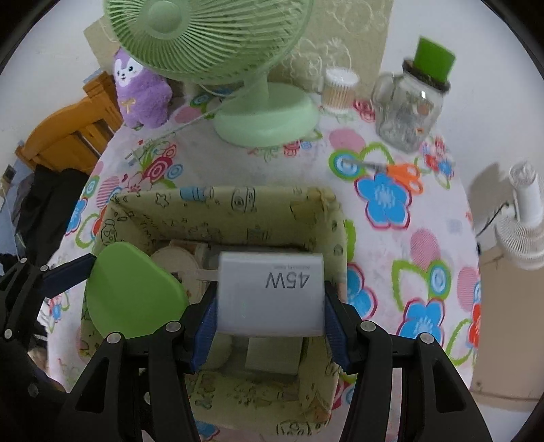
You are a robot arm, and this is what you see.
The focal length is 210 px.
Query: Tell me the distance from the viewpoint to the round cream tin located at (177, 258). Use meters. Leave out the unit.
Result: 0.181
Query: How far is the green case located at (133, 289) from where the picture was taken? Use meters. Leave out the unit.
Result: 0.106
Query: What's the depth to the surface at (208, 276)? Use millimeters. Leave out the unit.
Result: 171
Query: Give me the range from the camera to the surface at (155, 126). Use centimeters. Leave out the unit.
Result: 32.6
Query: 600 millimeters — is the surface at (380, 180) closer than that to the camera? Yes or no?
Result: yes
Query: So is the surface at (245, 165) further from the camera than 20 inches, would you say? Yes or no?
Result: no
